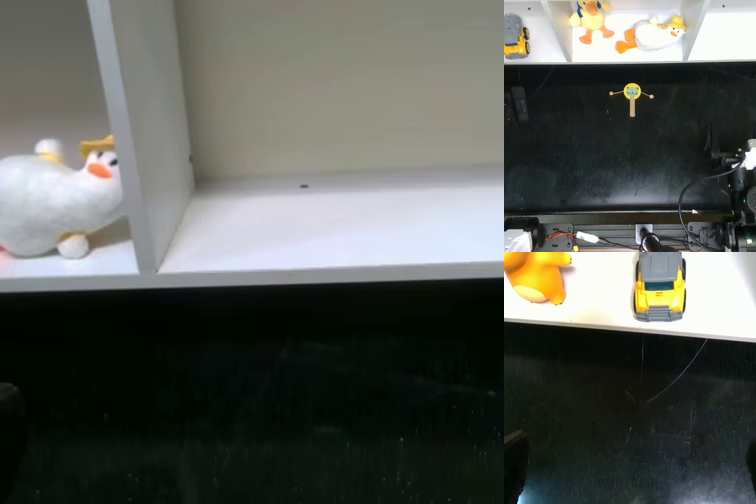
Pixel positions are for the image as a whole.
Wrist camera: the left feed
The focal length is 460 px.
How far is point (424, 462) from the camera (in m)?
0.28
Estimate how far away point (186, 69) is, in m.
0.43
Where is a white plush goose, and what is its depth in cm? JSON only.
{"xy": [49, 203], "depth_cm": 32.9}
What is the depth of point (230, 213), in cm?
40.5
